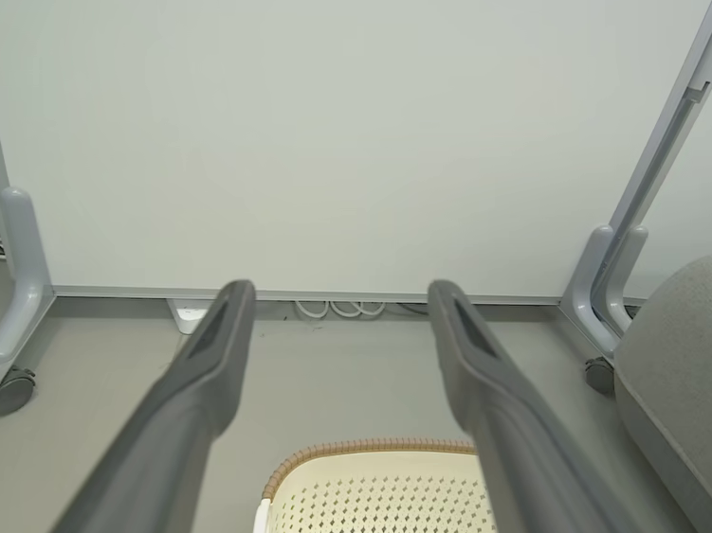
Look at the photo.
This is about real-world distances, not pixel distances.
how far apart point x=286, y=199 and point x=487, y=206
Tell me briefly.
I'd say 33.1 cm.
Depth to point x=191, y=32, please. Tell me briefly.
Somewhere near 56.4 cm.
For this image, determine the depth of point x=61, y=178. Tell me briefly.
About 63.5 cm.
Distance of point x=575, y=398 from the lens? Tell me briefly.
The depth is 79.9 cm.
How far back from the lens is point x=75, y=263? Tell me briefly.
The depth is 70.8 cm.
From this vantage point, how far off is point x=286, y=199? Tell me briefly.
Close to 70.6 cm.
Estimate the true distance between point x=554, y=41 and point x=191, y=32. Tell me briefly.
I get 48.6 cm.
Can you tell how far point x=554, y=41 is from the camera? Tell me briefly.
Its depth is about 63.7 cm.
